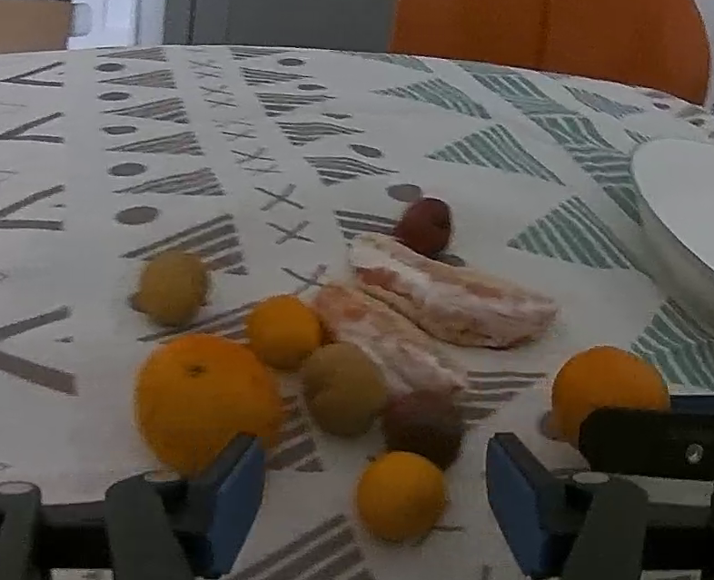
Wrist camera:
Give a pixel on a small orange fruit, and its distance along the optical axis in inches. (401, 495), 7 in
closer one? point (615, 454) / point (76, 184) point (615, 454)
